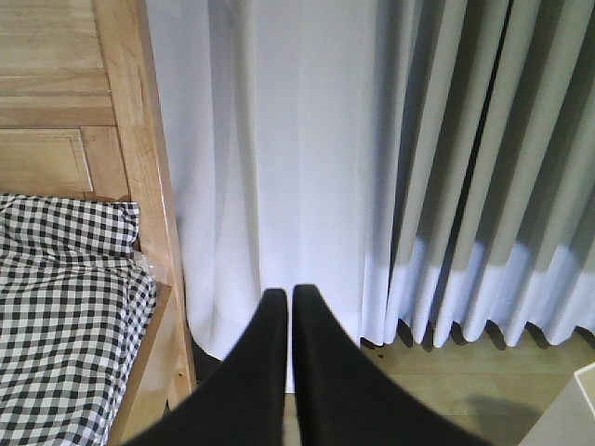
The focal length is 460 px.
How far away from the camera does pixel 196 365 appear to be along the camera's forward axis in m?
1.192

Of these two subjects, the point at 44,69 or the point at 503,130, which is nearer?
the point at 44,69

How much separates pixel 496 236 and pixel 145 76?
0.900 meters

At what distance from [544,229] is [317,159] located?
0.627m

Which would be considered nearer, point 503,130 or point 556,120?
point 503,130

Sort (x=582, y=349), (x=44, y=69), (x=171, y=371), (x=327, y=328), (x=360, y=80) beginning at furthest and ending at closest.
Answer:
(x=582, y=349) → (x=171, y=371) → (x=360, y=80) → (x=44, y=69) → (x=327, y=328)

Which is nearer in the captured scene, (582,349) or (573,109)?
(573,109)

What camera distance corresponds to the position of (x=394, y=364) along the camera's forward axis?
1.309 m

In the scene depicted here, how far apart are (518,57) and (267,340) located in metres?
1.002

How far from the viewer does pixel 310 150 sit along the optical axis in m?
0.926

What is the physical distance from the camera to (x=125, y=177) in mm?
846

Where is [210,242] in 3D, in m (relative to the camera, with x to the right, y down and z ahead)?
(-0.171, 0.086, 1.006)

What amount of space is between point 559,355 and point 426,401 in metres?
0.450

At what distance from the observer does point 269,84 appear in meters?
0.840

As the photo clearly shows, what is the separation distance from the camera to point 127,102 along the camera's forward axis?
2.537 ft

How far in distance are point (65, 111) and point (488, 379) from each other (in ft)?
3.994

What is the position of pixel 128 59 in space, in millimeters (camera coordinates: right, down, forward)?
(-256, -230, 740)

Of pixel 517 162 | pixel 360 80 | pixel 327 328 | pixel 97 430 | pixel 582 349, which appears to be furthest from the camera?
pixel 582 349

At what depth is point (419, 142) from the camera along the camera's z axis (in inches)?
40.06

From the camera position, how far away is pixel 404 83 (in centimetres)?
94.1

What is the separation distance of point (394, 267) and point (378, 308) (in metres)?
0.141

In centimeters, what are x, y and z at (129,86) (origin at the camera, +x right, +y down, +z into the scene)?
(-26.1, -19.2, 76.0)

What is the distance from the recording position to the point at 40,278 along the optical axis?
73.5 centimetres
